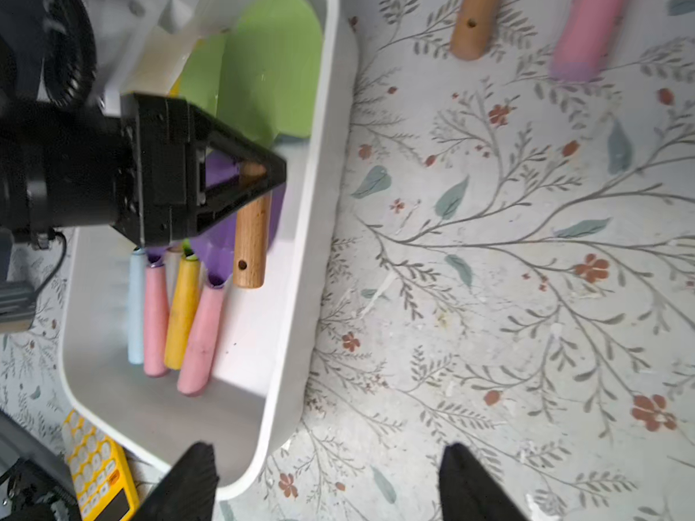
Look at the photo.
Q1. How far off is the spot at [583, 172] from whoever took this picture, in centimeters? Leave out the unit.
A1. 23.6

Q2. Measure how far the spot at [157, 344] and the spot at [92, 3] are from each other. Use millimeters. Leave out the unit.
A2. 258

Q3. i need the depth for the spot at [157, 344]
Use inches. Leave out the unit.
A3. 13.7

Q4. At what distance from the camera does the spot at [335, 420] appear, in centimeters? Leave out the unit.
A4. 30.0

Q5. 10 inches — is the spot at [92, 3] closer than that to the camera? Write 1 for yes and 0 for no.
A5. 1

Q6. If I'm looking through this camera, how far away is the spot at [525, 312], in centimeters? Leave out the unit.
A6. 24.7

